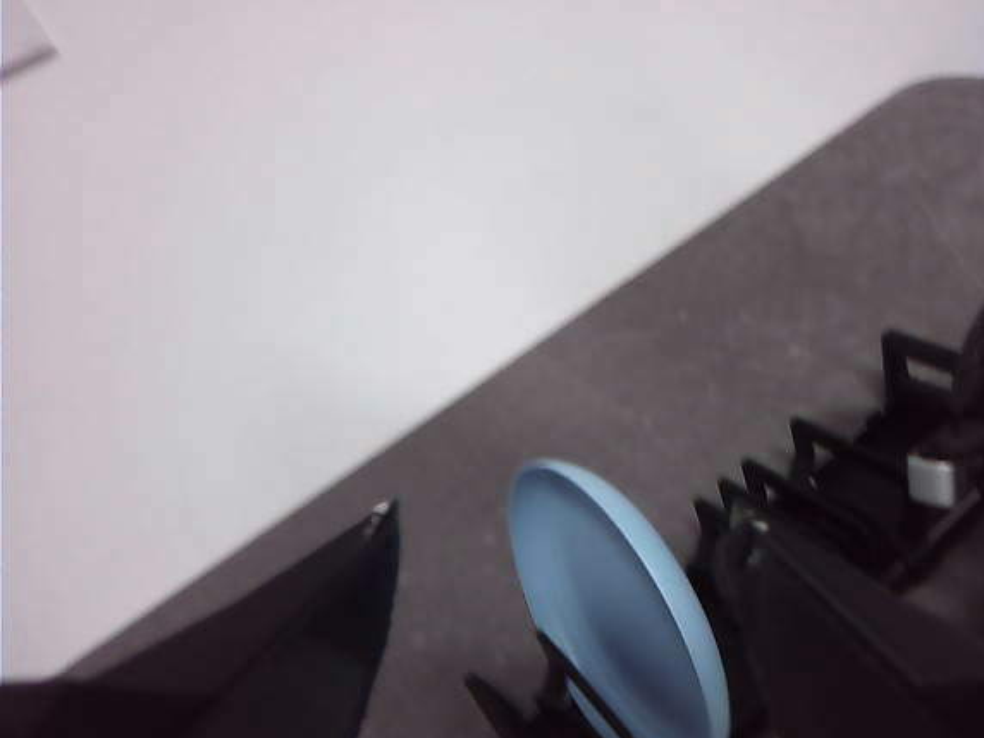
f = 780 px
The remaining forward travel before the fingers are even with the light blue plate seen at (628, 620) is 271 millimetres.
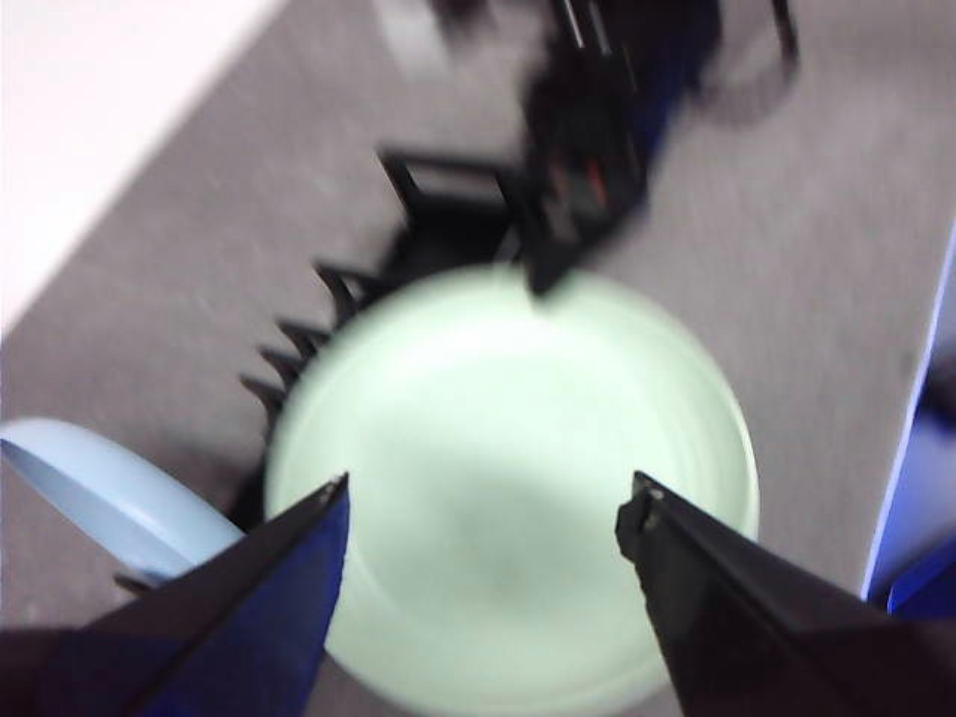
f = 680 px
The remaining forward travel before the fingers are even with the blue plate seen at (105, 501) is 132 millimetres.
